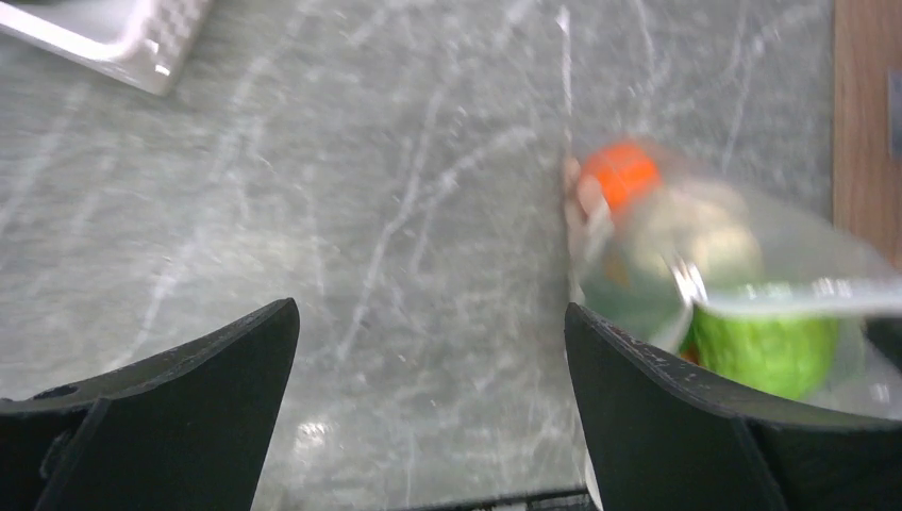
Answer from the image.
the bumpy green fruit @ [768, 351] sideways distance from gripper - Right by 17.2 centimetres.
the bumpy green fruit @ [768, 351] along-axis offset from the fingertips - 3.3 centimetres.
